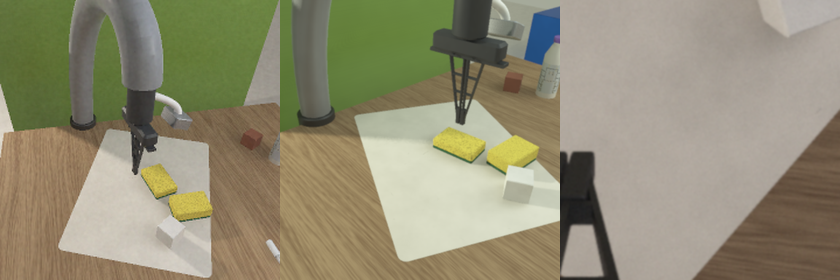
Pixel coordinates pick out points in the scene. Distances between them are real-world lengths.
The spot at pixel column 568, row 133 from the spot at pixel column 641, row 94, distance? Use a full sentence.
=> The spot at pixel column 568, row 133 and the spot at pixel column 641, row 94 sit about 51 mm from each other.
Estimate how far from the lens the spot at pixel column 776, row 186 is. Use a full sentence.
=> In this image, the depth of the spot at pixel column 776, row 186 is roughly 318 mm.
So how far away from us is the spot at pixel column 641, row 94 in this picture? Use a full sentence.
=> Looking through the camera, the spot at pixel column 641, row 94 is about 278 mm away.
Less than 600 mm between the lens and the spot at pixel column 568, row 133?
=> yep
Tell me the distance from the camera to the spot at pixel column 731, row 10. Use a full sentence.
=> The spot at pixel column 731, row 10 has a depth from the camera of 264 mm.
